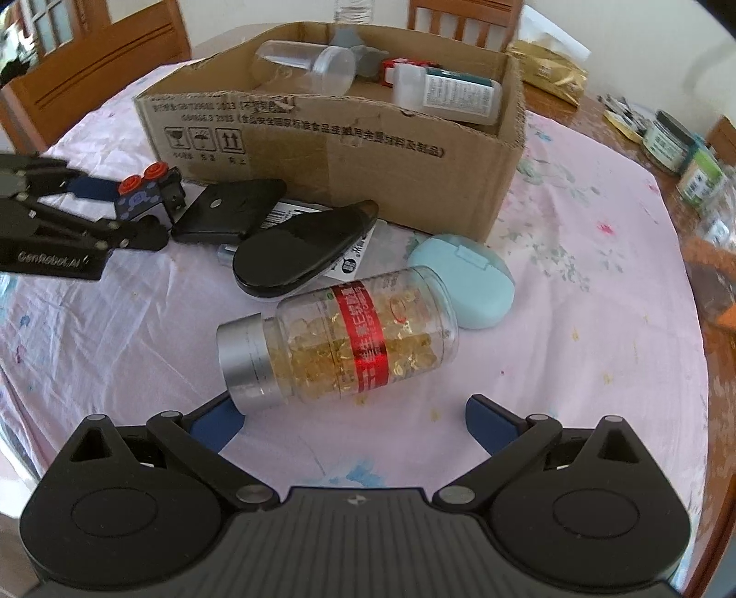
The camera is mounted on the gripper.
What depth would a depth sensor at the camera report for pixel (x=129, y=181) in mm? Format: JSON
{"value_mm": 185}
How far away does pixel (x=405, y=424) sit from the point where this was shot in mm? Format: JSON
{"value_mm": 147}
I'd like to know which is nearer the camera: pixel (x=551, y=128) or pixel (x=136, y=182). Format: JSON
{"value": "pixel (x=136, y=182)"}
